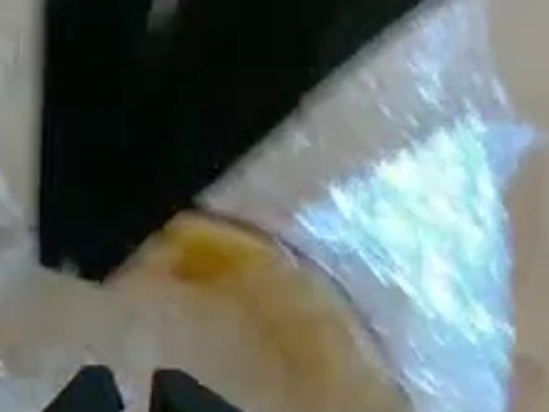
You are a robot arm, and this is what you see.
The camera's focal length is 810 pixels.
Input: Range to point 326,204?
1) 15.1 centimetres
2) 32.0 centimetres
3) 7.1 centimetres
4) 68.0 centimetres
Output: 1)
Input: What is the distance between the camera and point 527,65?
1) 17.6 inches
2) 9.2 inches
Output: 2)
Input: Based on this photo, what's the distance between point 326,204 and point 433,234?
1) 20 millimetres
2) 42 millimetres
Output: 1)
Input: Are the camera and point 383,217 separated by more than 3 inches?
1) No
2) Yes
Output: 2)
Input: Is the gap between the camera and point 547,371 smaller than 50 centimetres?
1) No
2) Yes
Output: 2)
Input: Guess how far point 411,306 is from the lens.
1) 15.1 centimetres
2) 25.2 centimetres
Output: 1)
